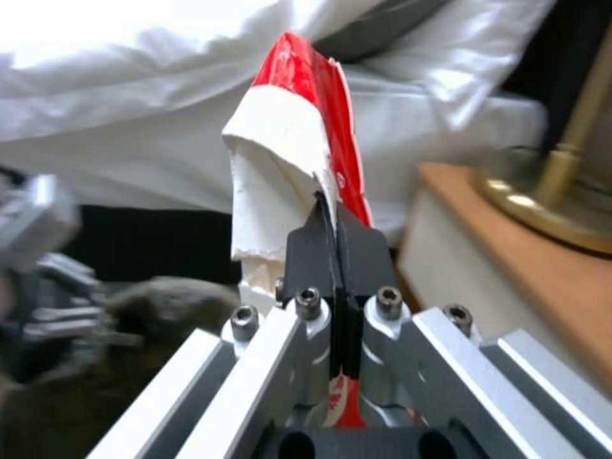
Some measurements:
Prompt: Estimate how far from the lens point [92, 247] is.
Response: roughly 54.7 centimeters

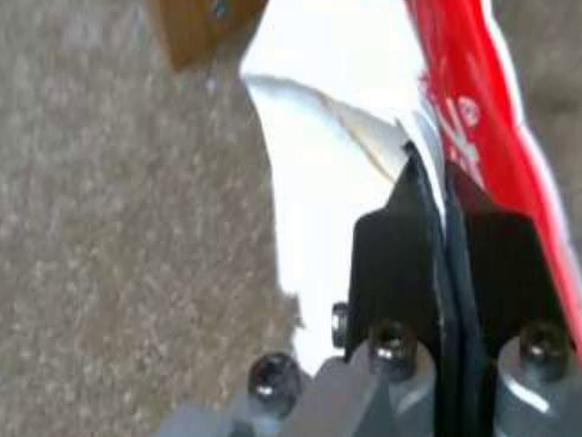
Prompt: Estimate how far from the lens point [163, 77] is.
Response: roughly 22.8 centimeters

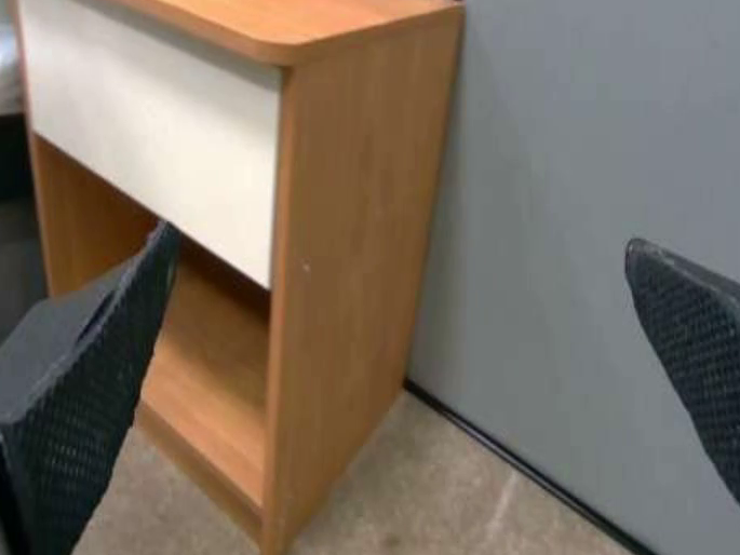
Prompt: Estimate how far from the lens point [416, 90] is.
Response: roughly 55.2 centimeters

